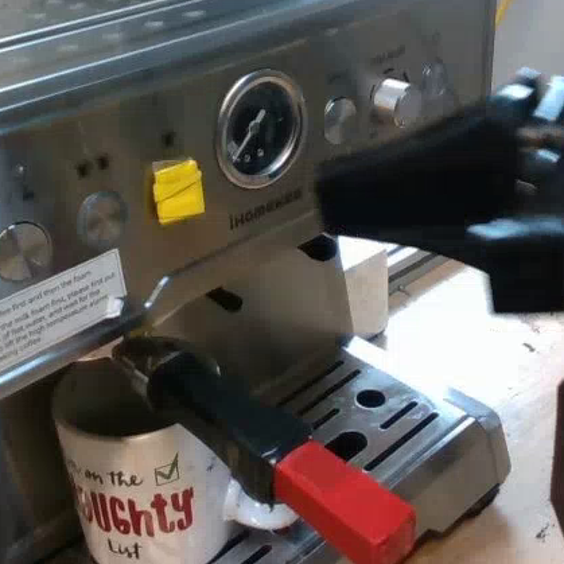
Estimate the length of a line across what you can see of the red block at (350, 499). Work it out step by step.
Actual size ≈ 2.4 cm
Edges: (321, 535), (369, 477)
Size in the image = √((369 - 321)² + (535 - 477)²) = 75 px
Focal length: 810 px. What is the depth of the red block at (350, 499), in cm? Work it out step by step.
Distance from the camera = focal length × actual size / size in the image = 810 × 2.4 / 75 = 25.9 cm
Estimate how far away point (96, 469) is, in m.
0.368
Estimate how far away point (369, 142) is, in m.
0.362
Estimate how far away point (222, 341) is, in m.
0.484
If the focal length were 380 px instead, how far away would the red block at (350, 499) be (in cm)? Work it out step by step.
Distance from the camera = focal length × actual size / size in the image = 380 × 2.4 / 75 = 12.2 cm
